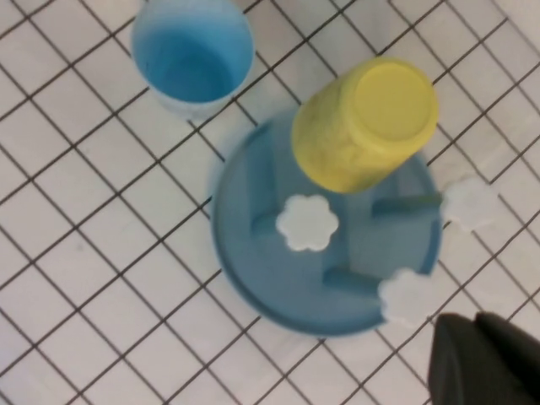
**distance from camera to the spot at pixel (292, 175)?**
About 41.6 centimeters.

**For the spot at pixel (189, 105) and the spot at pixel (382, 229), which is farther from the camera?**
The spot at pixel (382, 229).

**Tell me if the spot at pixel (107, 293) is nearer to the camera than 69 centimeters. Answer yes or no.**
Yes.

**Tell me the distance between the spot at pixel (292, 175) and the spot at pixel (293, 389).**
About 17.0 centimeters.

**From this vantage point, how far off is the spot at pixel (204, 110)?**
About 34.6 centimeters.

